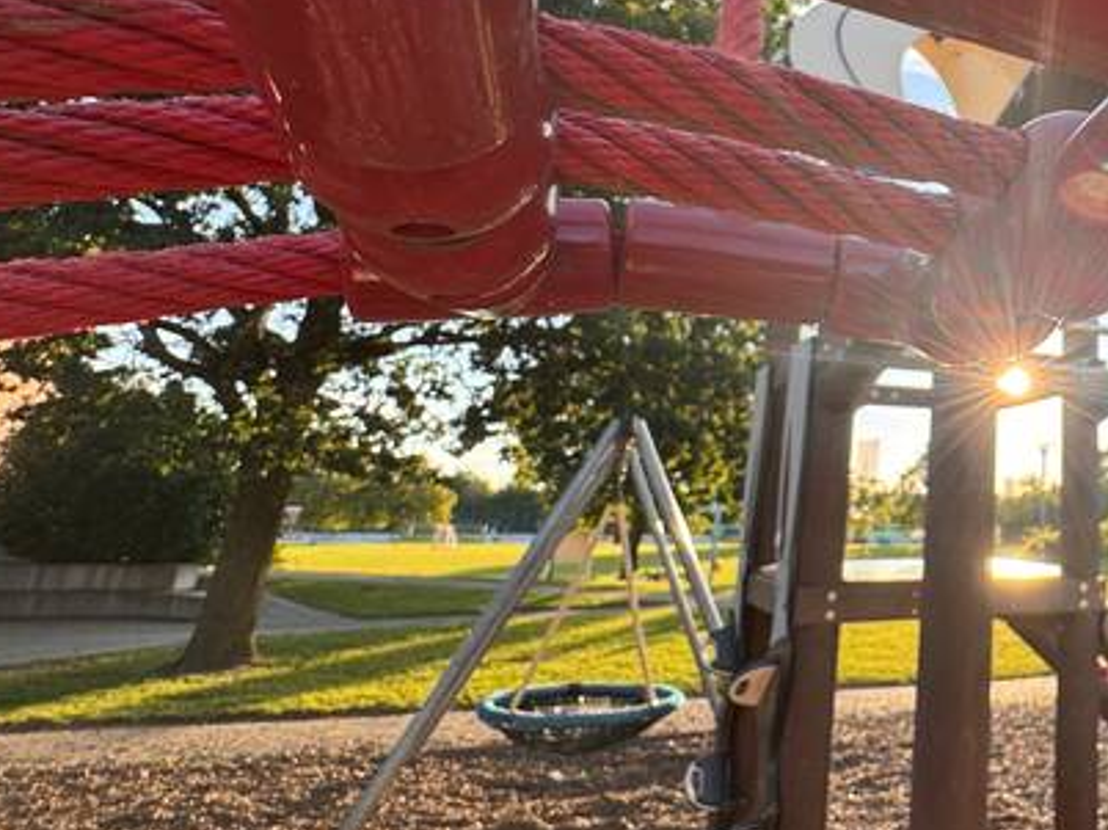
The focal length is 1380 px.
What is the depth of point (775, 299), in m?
0.34
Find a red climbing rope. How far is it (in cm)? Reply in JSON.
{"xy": [748, 180], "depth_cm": 28.7}
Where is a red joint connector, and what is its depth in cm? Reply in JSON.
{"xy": [392, 84], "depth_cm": 22.2}
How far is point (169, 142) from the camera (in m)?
0.28
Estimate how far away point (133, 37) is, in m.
0.26
